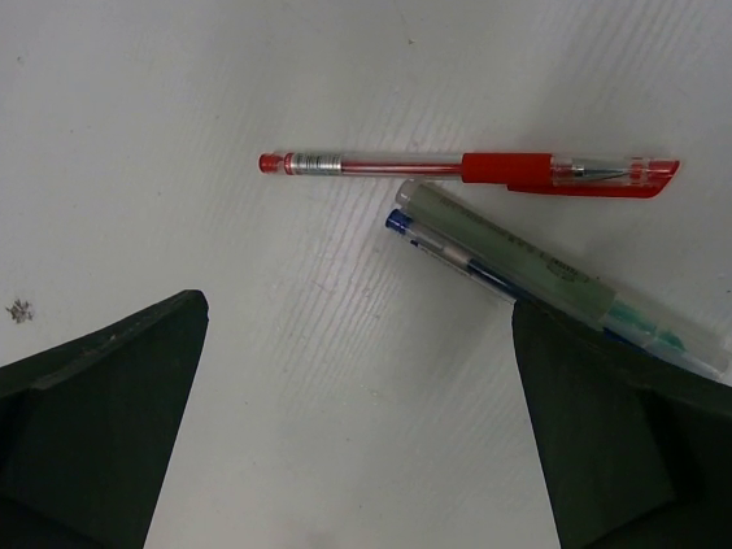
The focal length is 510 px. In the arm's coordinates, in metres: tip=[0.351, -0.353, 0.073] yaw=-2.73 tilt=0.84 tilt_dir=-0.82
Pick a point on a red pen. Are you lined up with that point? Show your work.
Red pen: at (540, 173)
Spot straight below the gripper: (407, 276)
Error right in the picture ≈ 0.049 m
Error up in the picture ≈ 0.039 m
Picture right, in the arm's axes = (cos(yaw), sin(yaw)) = (cos(-2.73), sin(-2.73)) = (-0.916, -0.400)
Picture up, in the arm's axes = (-sin(yaw), cos(yaw)) = (0.400, -0.916)
Move = error right · picture right + error up · picture up = 0.049 · (-0.916, -0.400) + 0.039 · (0.400, -0.916) = (-0.029, -0.055) m
Target = tip + move = (0.351, -0.353) + (-0.029, -0.055) = (0.322, -0.408) m
Length of the move = √((-0.029)² + (-0.055)²) = 0.062 m
Lined up (within 0.02 m)? 0.062 ≥ 0.02, so no
